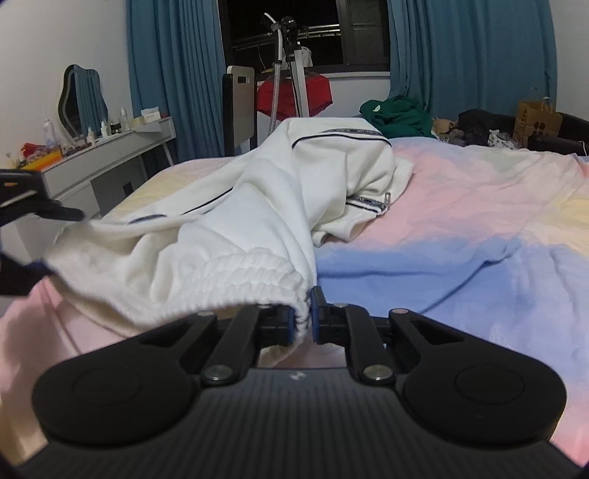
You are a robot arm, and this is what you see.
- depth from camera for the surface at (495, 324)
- 18 cm
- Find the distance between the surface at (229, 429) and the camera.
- 4 cm
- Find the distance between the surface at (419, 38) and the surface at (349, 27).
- 46 cm
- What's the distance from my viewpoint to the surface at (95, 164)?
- 109 cm
